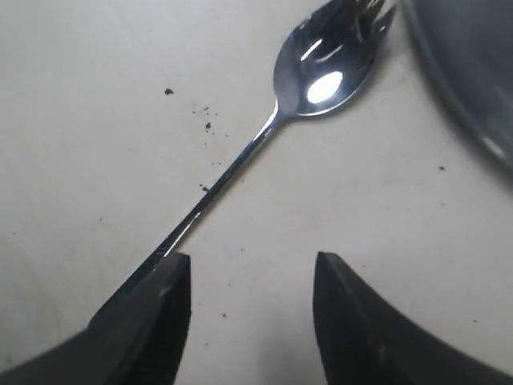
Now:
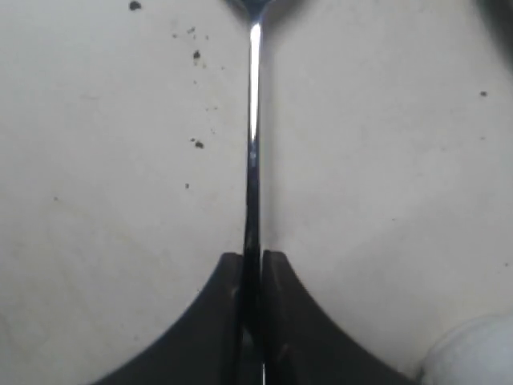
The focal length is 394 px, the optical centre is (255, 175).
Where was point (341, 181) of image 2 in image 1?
[315, 229]
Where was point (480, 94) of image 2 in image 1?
[438, 168]
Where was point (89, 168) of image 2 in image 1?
[127, 199]
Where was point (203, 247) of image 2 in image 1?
[202, 268]
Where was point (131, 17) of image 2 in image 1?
[164, 98]
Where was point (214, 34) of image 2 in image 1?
[221, 111]
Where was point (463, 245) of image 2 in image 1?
[424, 297]
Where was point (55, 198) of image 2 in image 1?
[103, 219]
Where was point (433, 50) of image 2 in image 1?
[394, 130]
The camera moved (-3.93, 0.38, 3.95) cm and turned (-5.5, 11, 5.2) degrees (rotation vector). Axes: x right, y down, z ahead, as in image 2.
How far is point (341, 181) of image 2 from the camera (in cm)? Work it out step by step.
Match in image 1: (315, 229)
Lens distortion: small
With the camera's turn undone = (315, 229) rotated by (5.5, -11, -5.2) degrees = (242, 188)
Shift in x = 242 − 341 = -99 px
Pixels from centre = 242 − 255 = -13 px
Depth = (focal length × move right − pixels from centre × move ahead) ÷ shift = (394 × (-3.93) − (-13) × 3.95) ÷ (-99) = (-1548.42 − (-51.35)) ÷ (-99) = -1497.07 ÷ (-99) = 15.1 cm
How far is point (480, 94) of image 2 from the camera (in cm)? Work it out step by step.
Match in image 1: (438, 168)
Lens distortion: small
With the camera's turn undone = (438, 168) rotated by (5.5, -11, -5.2) degrees = (351, 119)
Shift in x = 351 − 480 = -129 px
Pixels from centre = 351 − 255 = 96 px
Depth = (focal length × move right − pixels from centre × move ahead) ÷ shift = (394 × (-3.93) − 96 × 3.95) ÷ (-129) = (-1548.42 − 379.2) ÷ (-129) = -1927.62 ÷ (-129) = 14.9 cm
